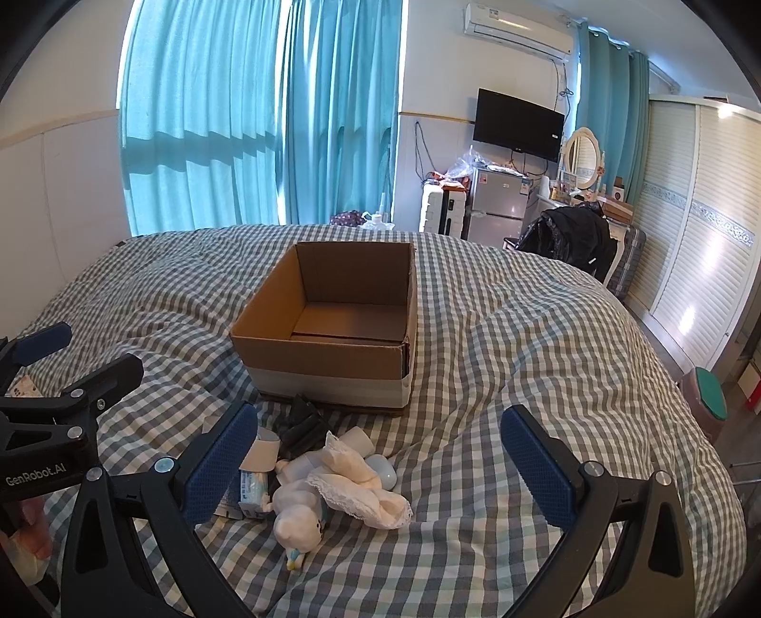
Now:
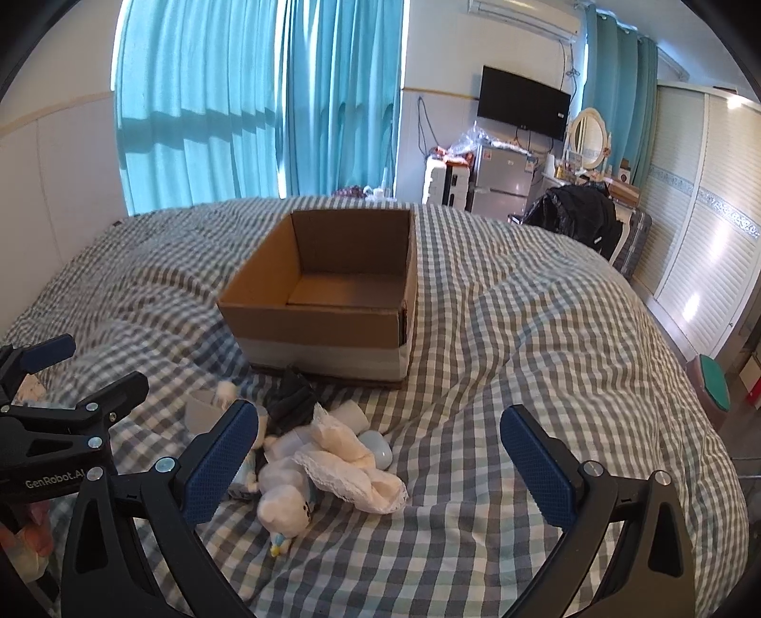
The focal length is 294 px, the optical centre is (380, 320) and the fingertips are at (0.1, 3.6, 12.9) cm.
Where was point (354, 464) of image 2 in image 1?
[363, 485]
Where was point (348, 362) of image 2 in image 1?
[353, 391]
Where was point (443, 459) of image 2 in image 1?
[444, 480]
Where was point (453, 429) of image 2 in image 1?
[452, 452]
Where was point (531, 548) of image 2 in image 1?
[525, 556]
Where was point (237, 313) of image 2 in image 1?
[247, 345]
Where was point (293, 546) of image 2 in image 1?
[306, 561]
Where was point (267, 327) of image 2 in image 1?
[277, 358]
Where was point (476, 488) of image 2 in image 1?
[474, 504]
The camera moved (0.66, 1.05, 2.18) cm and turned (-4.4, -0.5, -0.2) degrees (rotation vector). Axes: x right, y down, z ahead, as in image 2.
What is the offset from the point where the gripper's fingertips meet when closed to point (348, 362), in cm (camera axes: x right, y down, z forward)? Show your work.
In image 1: (353, 391)
Lens distortion: small
With the camera's turn undone = (353, 391) rotated by (4.4, 0.5, 0.2) degrees = (356, 367)
Disparity in x = 356 - 348 = 8 px, too small to triangulate
Depth ≈ 28.4 cm
Right of the camera = (x - centre x) * depth / focal length = (348 - 380) * 28.4 / 294 = -3.1 cm
Down from the camera = (y - centre y) * depth / focal length = (362 - 320) * 28.4 / 294 = 4.1 cm
From the fingertips = (right, down, depth) - fingertips = (-3.1, 4.1, 28.4) - (0.1, 3.6, 12.9) = (-3.2, 0.5, 15.5) cm
Between the fingers? no
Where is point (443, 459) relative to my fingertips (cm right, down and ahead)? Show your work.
In image 1: (444, 480)
Lens distortion: too large to triangulate
Depth ≈ 21.1 cm
Right of the camera ≈ 5.0 cm
Down from the camera ≈ 11.1 cm
From the fingertips = (right, down, depth) - fingertips = (5.0, 11.1, 21.1) - (0.1, 3.6, 12.9) = (4.9, 7.5, 8.2) cm
Between the fingers? no
